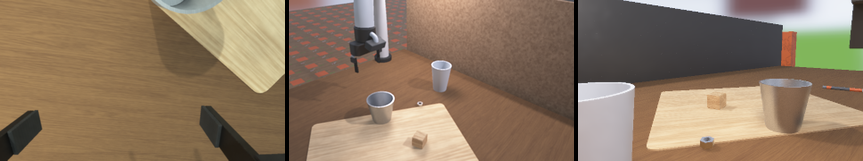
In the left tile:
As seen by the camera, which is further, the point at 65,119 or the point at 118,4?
the point at 65,119

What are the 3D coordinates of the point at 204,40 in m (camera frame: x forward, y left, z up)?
(0.232, -0.089, 0.056)

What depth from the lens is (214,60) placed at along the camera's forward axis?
24.4 centimetres

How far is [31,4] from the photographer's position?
0.682 ft

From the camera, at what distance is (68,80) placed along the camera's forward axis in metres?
0.240

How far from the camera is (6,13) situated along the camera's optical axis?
0.687 ft

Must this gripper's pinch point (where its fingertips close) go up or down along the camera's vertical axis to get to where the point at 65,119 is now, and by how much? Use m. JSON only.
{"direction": "down", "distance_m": 0.039}

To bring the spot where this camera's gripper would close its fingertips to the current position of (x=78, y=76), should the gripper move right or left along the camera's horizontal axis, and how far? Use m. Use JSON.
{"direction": "left", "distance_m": 0.082}

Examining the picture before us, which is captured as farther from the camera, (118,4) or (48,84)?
(48,84)

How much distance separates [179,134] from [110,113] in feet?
0.405

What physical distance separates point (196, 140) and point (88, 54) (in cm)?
22.9

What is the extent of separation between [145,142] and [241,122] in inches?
6.66

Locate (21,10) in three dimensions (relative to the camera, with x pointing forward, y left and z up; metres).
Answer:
(0.209, 0.156, 0.090)

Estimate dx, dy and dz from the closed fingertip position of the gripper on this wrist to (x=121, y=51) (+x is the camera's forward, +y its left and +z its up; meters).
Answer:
(0.133, 0.017, 0.063)

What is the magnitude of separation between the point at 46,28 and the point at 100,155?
21.6 cm

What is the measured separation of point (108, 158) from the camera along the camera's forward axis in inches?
11.25

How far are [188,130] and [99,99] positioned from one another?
0.159m

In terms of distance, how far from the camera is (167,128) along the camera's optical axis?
274 mm

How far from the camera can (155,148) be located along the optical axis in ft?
0.935

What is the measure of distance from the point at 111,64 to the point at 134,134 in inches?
4.89

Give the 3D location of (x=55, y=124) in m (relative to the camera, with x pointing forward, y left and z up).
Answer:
(0.260, 0.139, -0.070)

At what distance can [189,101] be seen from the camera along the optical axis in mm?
261

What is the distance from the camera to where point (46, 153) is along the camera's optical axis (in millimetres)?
275

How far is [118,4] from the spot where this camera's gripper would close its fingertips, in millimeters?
169
